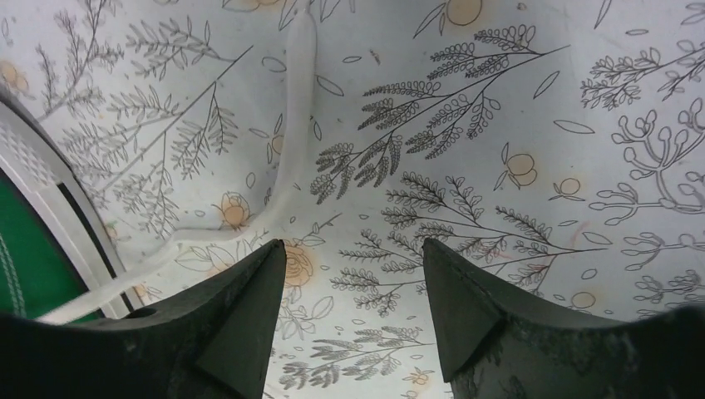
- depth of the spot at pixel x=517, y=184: 141 millimetres
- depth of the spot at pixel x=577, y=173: 134 millimetres
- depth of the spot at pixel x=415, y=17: 126 millimetres
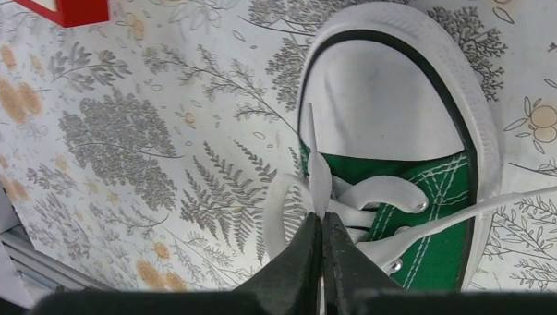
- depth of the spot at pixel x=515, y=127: 161 millimetres
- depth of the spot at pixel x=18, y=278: 687 millimetres
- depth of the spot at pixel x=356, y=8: 154 millimetres
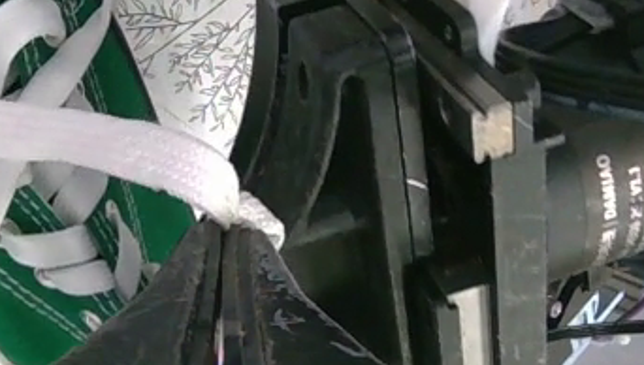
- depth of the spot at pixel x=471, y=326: 164 millimetres
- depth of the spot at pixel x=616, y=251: 177 millimetres
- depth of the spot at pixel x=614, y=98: 162 millimetres
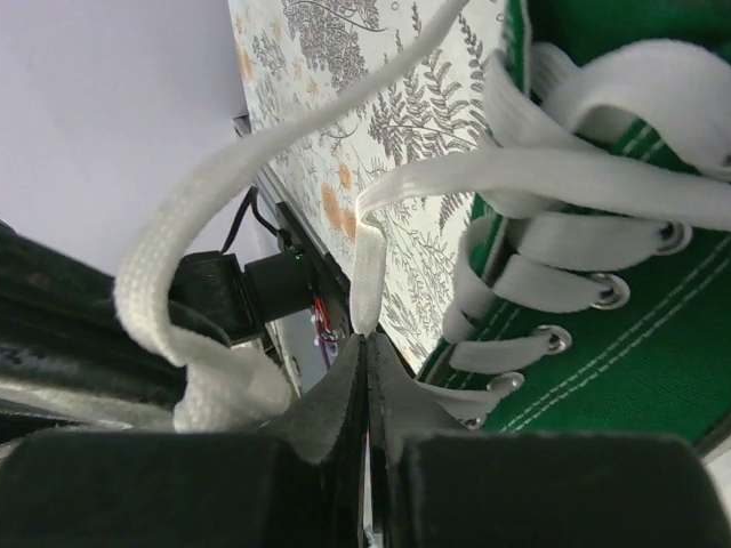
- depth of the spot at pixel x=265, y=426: 75 millimetres
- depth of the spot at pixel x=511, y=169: 86 millimetres
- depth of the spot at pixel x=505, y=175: 86 millimetres
